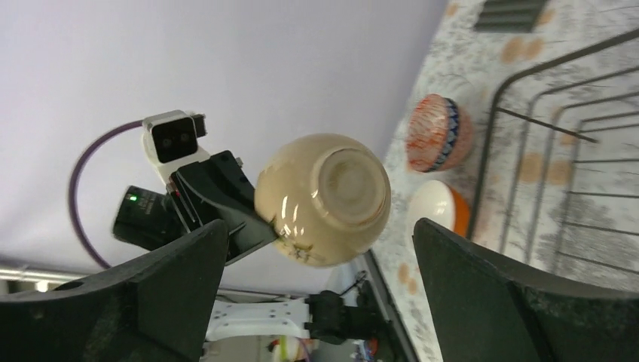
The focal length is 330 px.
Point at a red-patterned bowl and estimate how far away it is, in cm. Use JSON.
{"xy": [426, 127], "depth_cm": 53.9}
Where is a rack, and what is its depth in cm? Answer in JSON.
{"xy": [578, 131], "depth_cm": 34.1}
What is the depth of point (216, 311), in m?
0.613
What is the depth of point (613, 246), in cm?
29.1
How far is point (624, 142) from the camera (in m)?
0.299
